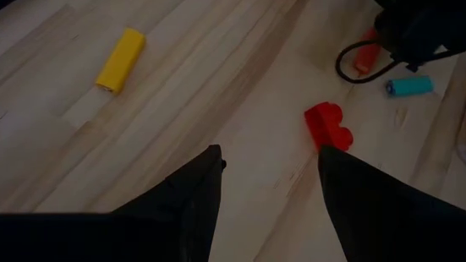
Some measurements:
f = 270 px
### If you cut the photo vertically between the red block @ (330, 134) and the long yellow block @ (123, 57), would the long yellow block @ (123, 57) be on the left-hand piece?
yes

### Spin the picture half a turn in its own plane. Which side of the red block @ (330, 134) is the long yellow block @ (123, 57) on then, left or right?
right

